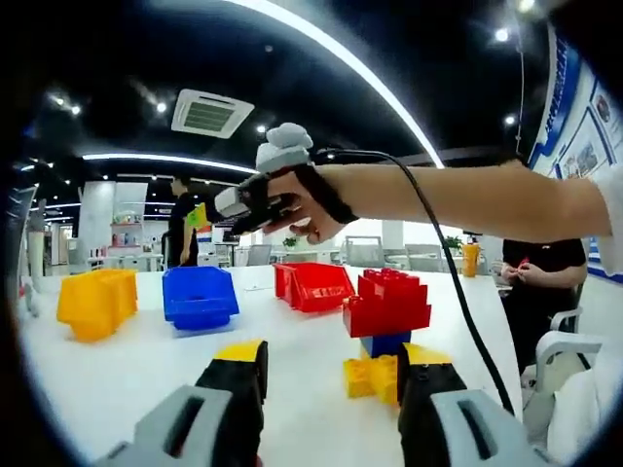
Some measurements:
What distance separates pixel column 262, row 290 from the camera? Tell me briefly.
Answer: From the lens, pixel column 262, row 290 is about 529 mm away.
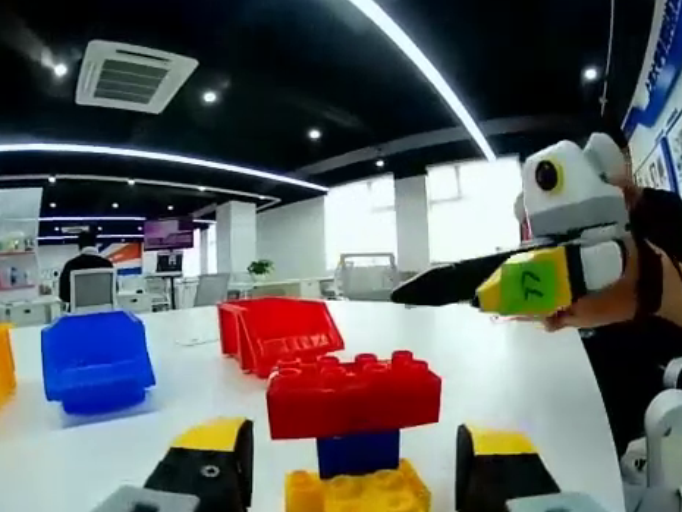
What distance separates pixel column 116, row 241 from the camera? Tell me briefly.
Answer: From the lens, pixel column 116, row 241 is about 5156 mm away.
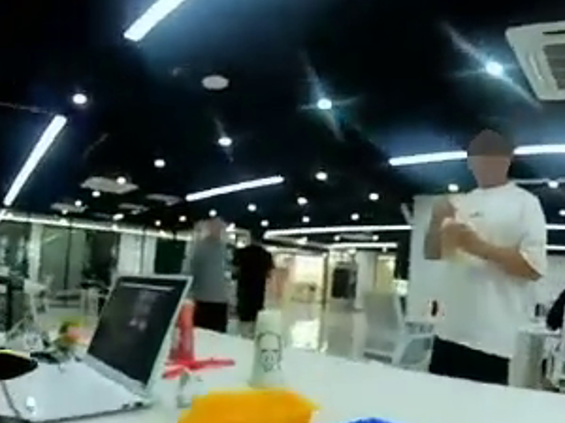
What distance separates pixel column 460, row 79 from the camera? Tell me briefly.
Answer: From the lens, pixel column 460, row 79 is about 2795 mm away.
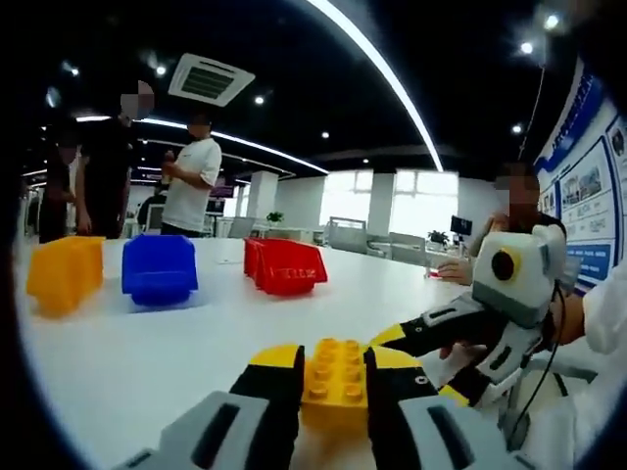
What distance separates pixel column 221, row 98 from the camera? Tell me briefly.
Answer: From the lens, pixel column 221, row 98 is about 1860 mm away.
